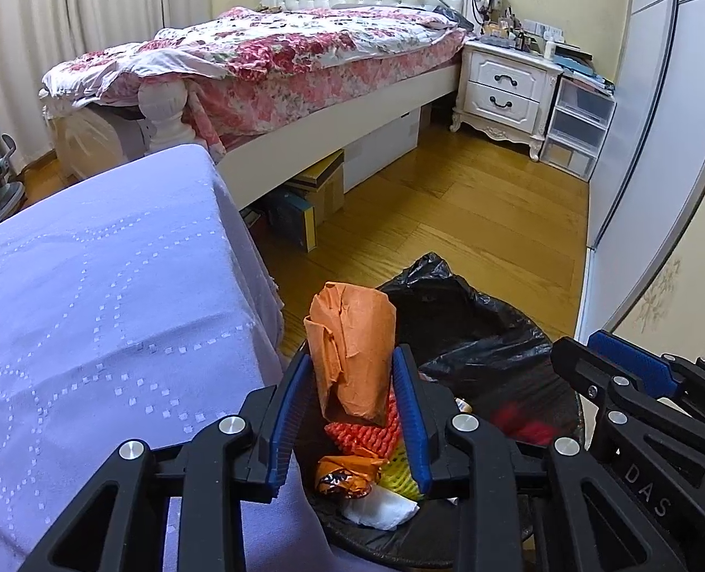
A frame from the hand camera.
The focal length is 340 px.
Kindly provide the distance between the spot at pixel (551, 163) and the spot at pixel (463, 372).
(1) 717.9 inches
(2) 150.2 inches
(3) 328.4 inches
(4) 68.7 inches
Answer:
4
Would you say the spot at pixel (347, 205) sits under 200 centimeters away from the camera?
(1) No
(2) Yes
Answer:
2
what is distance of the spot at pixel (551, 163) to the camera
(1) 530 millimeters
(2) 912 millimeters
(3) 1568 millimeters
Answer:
3
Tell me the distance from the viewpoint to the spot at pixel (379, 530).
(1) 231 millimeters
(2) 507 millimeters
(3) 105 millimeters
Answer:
1
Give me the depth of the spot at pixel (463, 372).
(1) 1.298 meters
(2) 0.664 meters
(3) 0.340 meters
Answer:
3
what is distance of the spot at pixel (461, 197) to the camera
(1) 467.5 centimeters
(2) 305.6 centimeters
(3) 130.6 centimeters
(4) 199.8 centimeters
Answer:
3
